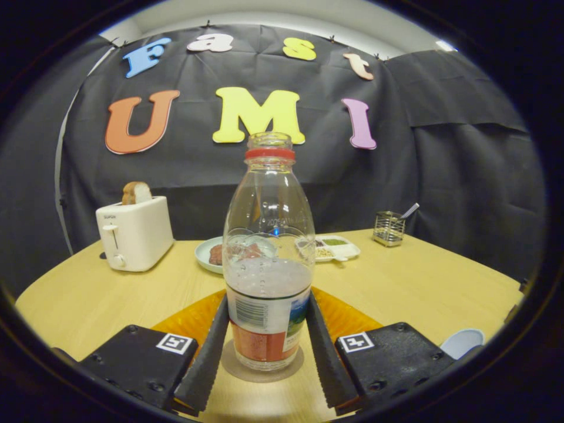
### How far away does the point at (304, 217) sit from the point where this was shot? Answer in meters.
0.109

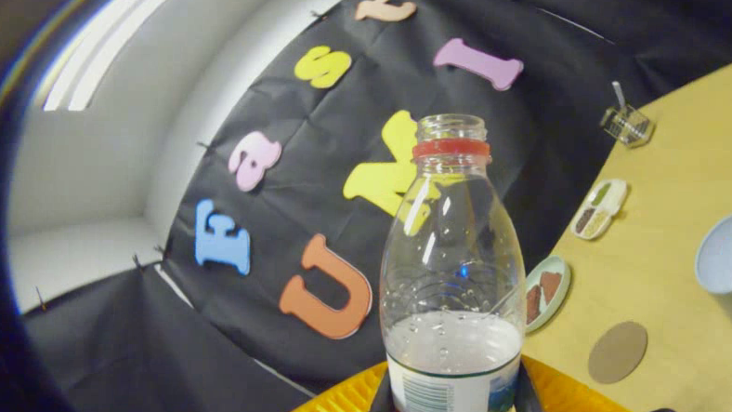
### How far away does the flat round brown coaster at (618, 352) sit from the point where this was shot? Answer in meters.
0.200

